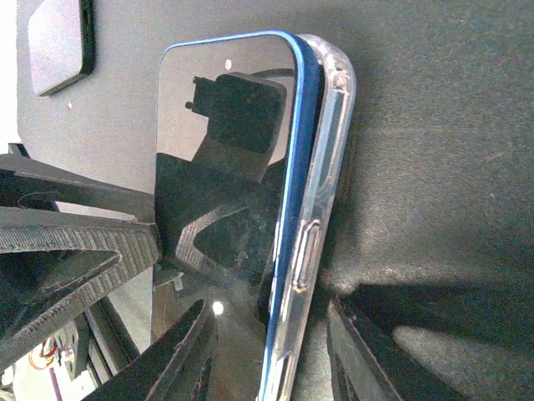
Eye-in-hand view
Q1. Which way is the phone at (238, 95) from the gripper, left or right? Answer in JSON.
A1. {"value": "left"}

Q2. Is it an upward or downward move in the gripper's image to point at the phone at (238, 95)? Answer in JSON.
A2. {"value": "up"}

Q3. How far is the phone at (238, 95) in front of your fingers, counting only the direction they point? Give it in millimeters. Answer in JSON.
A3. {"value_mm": 23}

